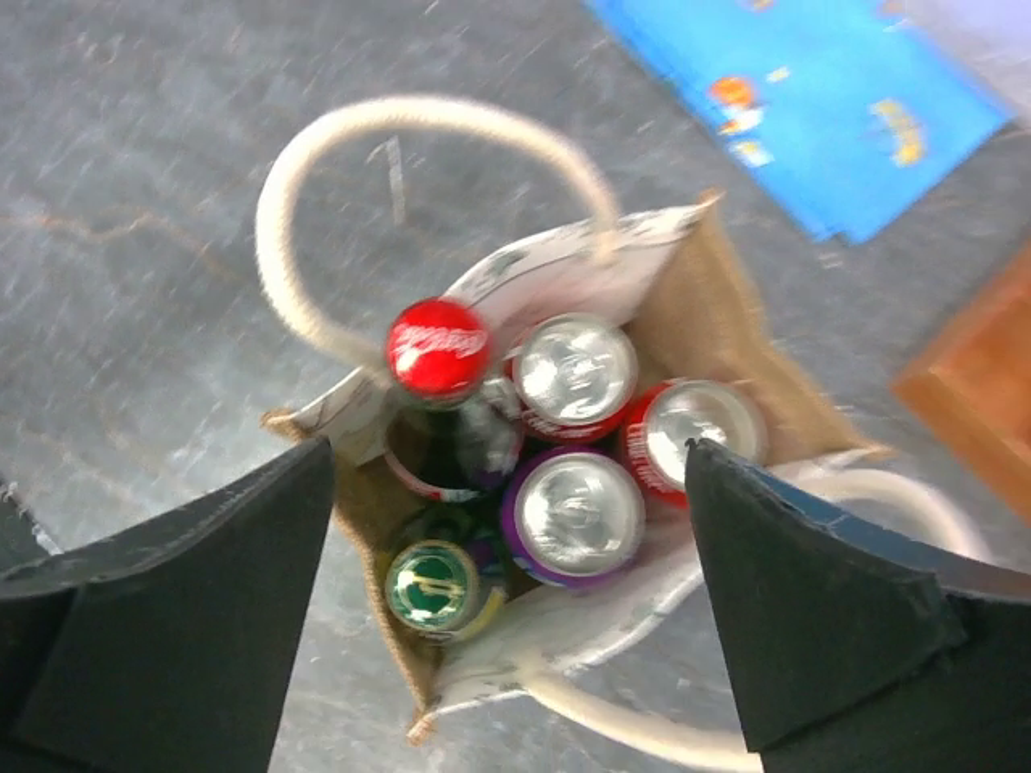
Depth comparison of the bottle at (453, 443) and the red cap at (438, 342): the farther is the bottle.
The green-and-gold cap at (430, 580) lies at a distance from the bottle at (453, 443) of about 2.1 inches.
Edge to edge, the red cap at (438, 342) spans 1.0 inches.
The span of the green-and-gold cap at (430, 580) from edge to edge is 1.2 inches.
